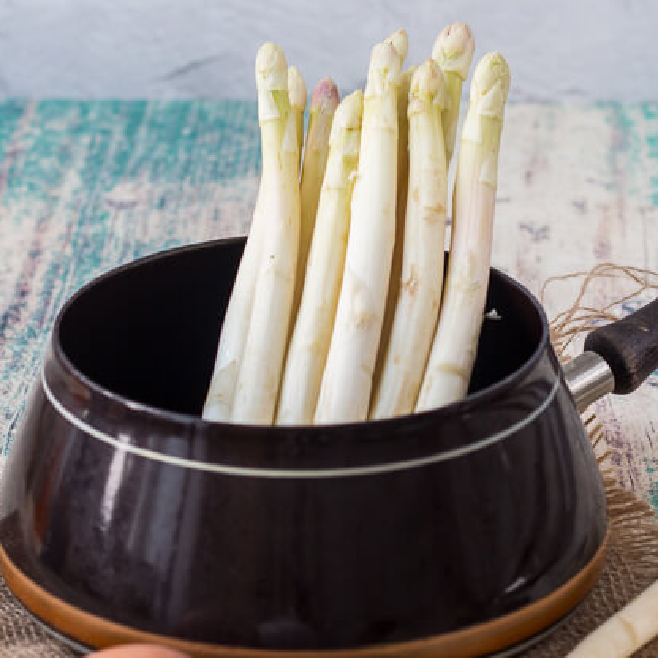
Prompt: Could you tell me the width of the bundle of white asparagus @ (363, 242)?
Response: 0.078 meters.

Prompt: The brown enamel saucepan @ (350, 492) and the bundle of white asparagus @ (363, 242): distance?
Response: 0.113 meters.

Prompt: The white asparagus spear @ (366, 249): how wide?
Response: 0.013 meters.

